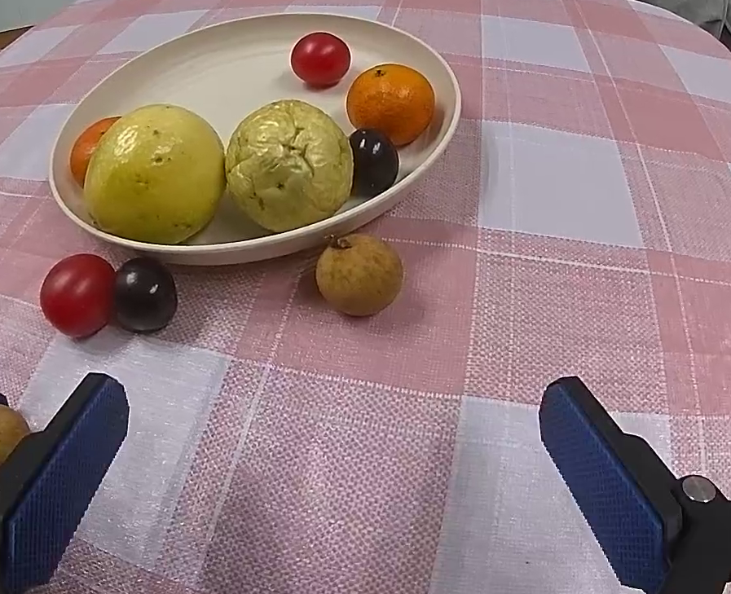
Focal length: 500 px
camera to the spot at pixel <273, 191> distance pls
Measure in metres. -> ~0.158 metres
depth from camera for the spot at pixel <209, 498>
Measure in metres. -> ~0.136 metres
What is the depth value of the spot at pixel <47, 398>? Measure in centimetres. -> ~15.3 centimetres
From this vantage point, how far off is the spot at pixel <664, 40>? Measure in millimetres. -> ~308 millimetres
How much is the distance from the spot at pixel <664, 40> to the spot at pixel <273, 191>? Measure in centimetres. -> ~35.2 centimetres
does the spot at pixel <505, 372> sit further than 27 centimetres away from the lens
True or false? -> false
